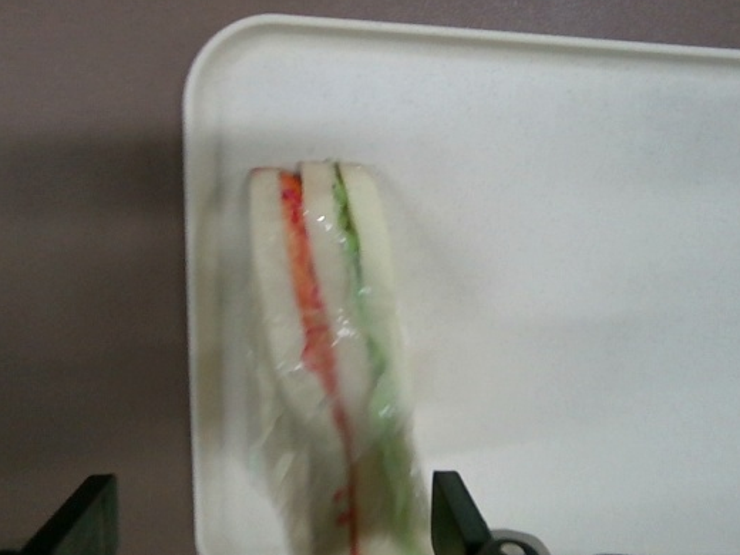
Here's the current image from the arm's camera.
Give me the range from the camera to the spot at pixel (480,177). That's 23.4 centimetres.
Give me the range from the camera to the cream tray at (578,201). That's 24.0 centimetres.
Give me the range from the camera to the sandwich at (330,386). That's 16.0 centimetres.
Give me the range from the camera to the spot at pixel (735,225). That's 24.7 centimetres.
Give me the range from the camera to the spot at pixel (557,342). That's 25.9 centimetres.
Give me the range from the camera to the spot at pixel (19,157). That's 22.0 centimetres.
